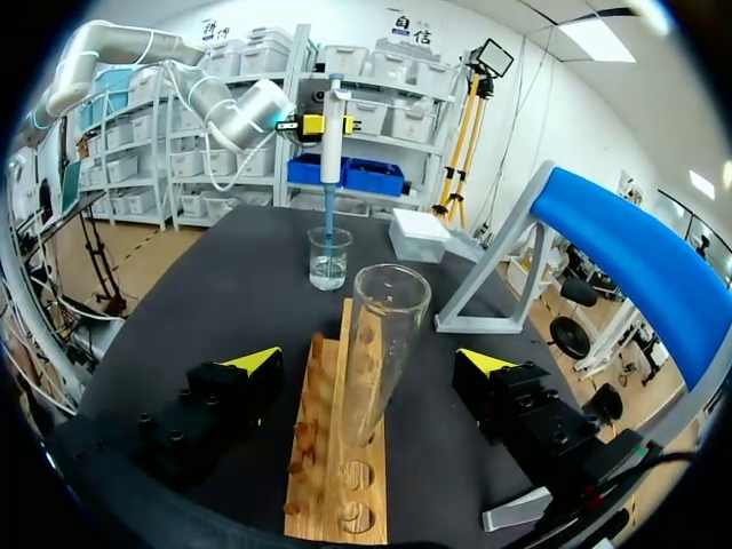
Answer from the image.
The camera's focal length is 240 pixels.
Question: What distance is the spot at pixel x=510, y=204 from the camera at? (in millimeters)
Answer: 2344 mm.

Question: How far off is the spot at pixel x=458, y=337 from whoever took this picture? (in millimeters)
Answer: 331 mm.

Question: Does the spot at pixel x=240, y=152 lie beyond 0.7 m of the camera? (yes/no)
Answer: No.

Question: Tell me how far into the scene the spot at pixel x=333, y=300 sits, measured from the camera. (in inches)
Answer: 14.2 in.

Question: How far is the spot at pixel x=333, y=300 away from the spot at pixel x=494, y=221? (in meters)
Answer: 2.621 m.

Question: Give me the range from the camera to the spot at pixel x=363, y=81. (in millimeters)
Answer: 1269 mm.

